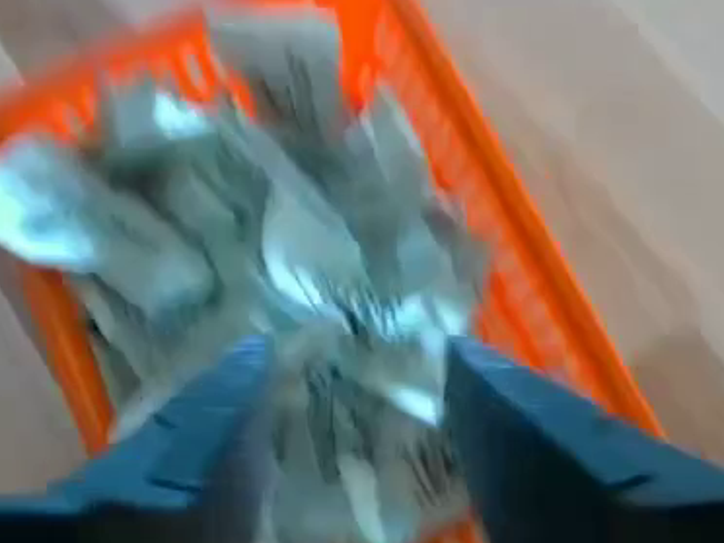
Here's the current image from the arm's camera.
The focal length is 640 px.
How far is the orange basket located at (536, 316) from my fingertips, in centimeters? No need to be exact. 6
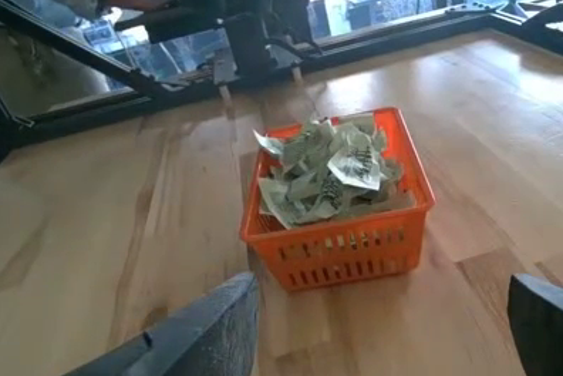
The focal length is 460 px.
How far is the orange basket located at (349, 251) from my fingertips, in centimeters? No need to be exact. 17
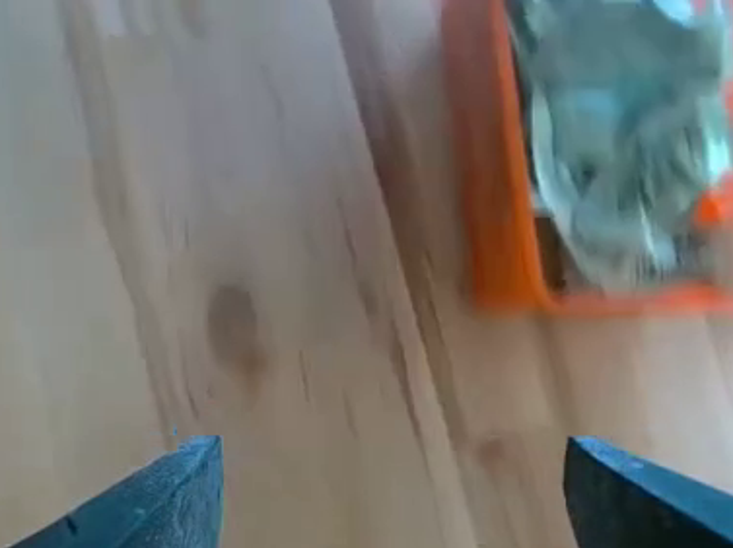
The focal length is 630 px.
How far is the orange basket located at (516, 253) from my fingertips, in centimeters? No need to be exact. 10
